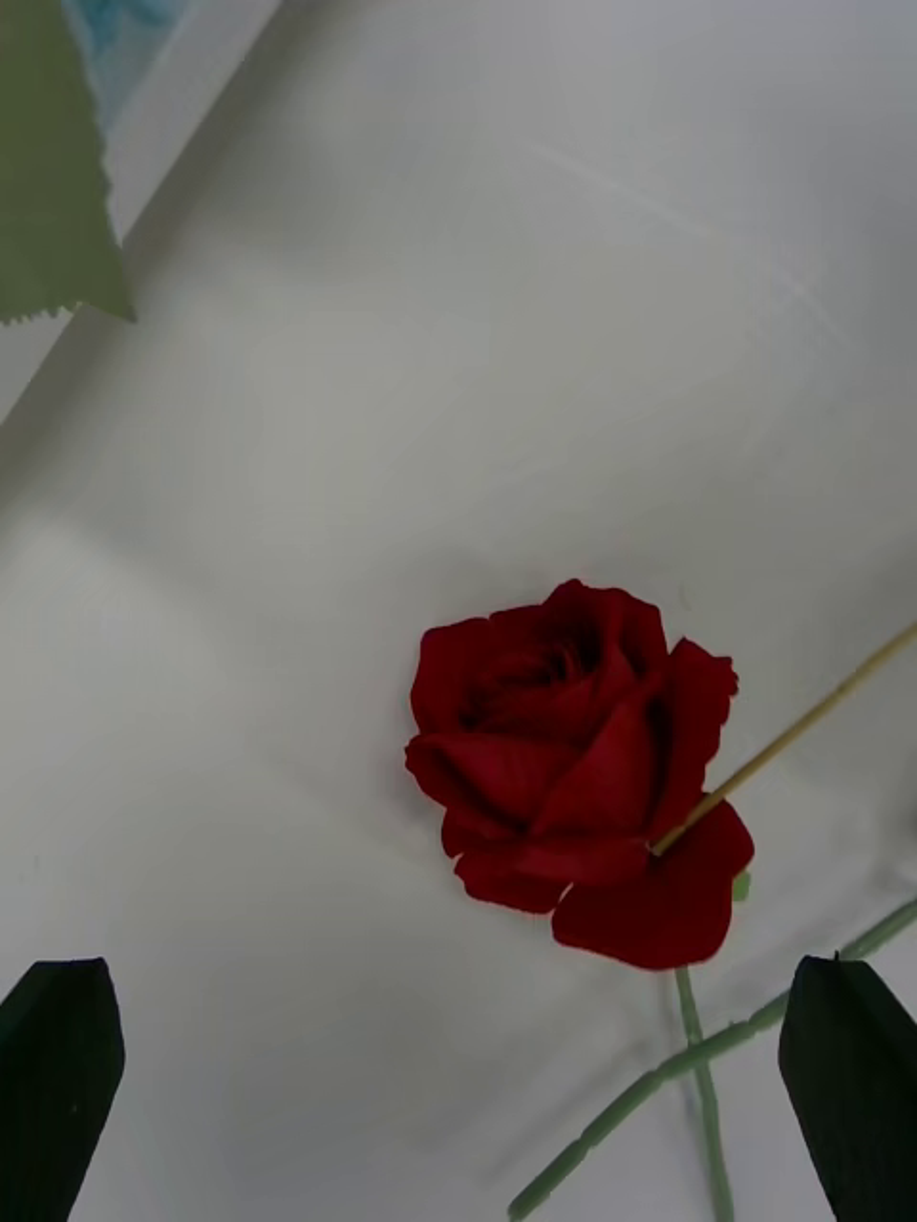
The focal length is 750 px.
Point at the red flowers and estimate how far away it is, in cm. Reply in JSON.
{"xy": [574, 762], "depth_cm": 15.5}
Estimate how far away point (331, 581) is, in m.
0.211
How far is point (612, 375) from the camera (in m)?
0.210
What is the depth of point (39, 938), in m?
0.220
